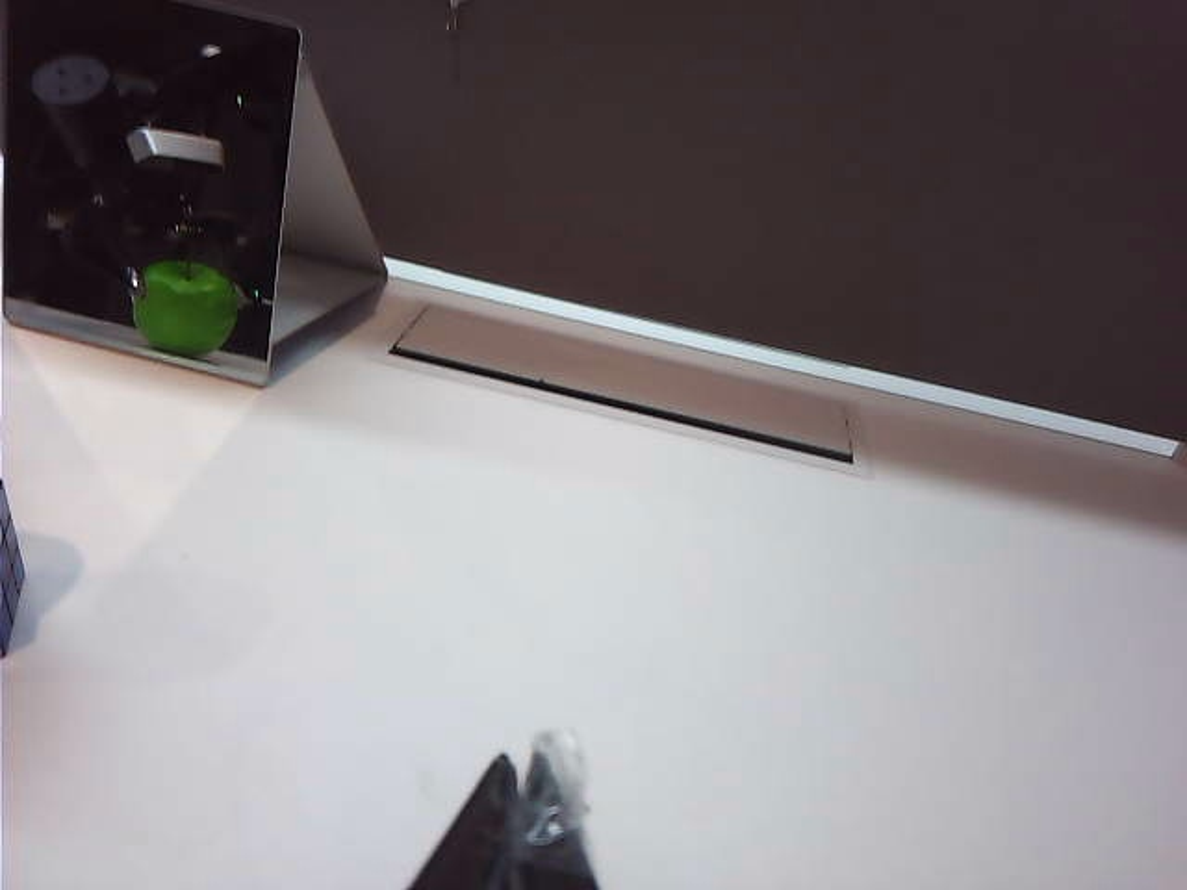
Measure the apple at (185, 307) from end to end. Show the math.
Real span: about 6.6 cm
Edge pixels: (139, 296), (236, 320)
Span in the image = sqrt((236 - 139)^2 + (320 - 296)^2) = 100 px
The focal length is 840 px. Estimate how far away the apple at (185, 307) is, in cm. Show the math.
Depth = focal length * real span / span in the image = 840 * 6.6 / 100 = 55.4 cm
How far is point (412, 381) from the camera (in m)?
0.63
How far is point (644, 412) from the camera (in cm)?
65.8
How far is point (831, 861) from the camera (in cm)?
36.8
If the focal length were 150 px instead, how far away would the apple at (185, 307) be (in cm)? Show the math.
Depth = focal length * real span / span in the image = 150 * 6.6 / 100 = 9.9 cm
